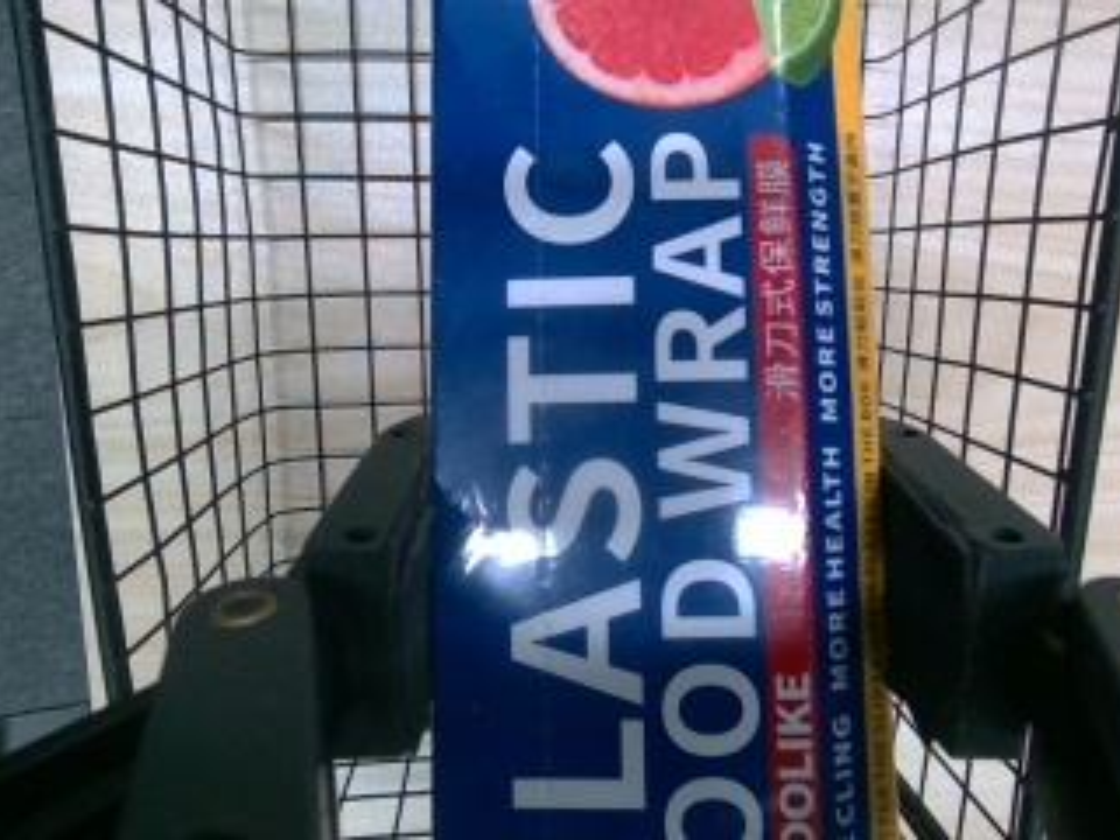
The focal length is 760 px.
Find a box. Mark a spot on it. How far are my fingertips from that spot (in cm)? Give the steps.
Where the fingertips would meet: at (635, 470), depth ≈ 11.4 cm
Box: at (666, 701), depth ≈ 7.6 cm
Ahead = object depth - fingertip depth = 7.6 - 11.4 = -3.8 cm
Right of the fingertips ≈ 0.0 cm
Down from the fingertips ≈ 2.1 cm
Total distance = sqrt(ahead^2 + right^2 + down^2) = sqrt((-3.8)^2 + 0.0^2 + 2.1^2) = 4.3 cm
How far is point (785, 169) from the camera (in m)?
0.078
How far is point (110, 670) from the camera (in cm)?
11.1
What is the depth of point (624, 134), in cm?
7.8
